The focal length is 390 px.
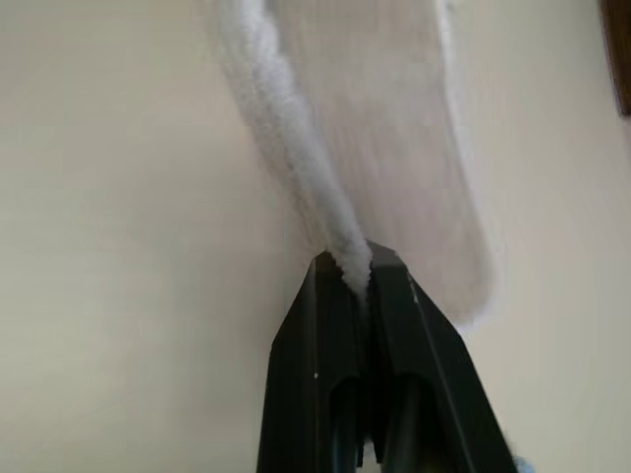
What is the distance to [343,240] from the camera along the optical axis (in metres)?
0.07

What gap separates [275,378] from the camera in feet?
0.20

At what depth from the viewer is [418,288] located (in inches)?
2.69

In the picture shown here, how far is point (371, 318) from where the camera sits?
6.7 cm

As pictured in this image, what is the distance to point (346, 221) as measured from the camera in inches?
3.04

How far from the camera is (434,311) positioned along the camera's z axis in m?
0.07

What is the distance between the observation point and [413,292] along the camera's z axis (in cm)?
6.8
